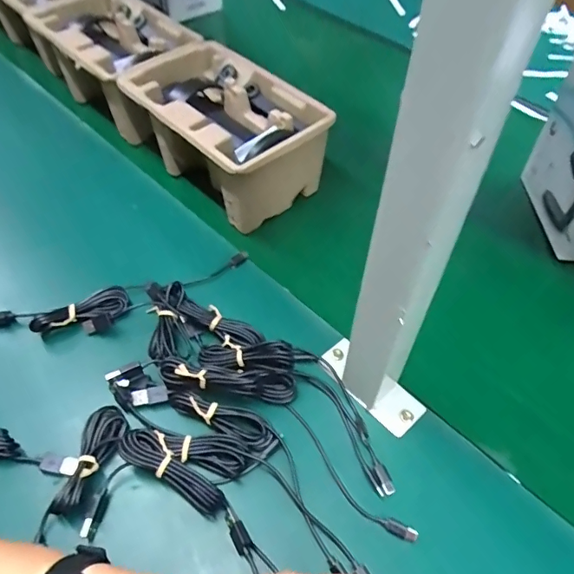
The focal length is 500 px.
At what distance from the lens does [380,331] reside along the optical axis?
1.126 ft

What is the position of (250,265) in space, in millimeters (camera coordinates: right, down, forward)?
(-41, -23, 550)

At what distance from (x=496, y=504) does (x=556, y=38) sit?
81.3 cm

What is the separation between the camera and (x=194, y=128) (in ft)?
1.692

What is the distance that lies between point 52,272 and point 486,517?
117.3cm

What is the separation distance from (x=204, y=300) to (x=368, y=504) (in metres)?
0.268

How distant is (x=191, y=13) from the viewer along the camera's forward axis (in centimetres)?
86.7

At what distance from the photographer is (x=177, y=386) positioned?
1.388 feet

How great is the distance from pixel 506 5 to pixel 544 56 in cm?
79.0

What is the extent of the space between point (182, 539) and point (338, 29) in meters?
0.960

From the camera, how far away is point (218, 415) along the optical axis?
41.5cm

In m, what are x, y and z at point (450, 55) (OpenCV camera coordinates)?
(0.069, -0.097, 0.209)

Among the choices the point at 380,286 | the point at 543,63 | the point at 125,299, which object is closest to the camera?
the point at 380,286

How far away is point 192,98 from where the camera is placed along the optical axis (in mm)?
572

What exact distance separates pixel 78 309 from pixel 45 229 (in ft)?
2.421

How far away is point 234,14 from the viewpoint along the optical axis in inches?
37.59

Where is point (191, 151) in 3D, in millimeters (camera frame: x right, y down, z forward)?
(-113, -161, 589)

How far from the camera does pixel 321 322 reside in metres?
0.679

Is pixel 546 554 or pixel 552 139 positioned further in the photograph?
pixel 552 139

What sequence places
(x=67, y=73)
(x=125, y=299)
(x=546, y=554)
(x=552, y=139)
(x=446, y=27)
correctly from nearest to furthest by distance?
(x=446, y=27), (x=546, y=554), (x=125, y=299), (x=552, y=139), (x=67, y=73)

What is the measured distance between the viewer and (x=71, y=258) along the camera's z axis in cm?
122.5

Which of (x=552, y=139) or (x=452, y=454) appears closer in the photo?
(x=452, y=454)
